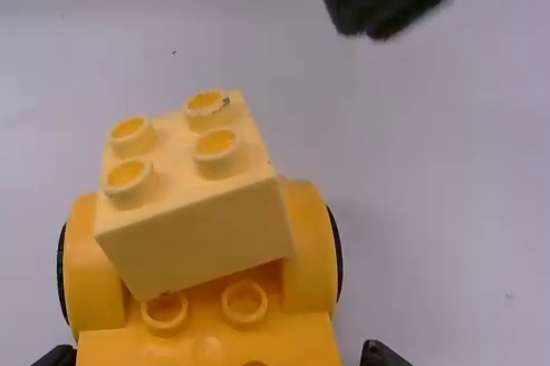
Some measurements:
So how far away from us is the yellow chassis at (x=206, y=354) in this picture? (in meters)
0.084m.

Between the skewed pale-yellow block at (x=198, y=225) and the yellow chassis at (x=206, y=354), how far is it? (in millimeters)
27mm.

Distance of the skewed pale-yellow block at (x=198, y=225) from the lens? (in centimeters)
7.6cm.

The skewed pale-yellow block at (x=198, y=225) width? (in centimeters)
3.2cm.

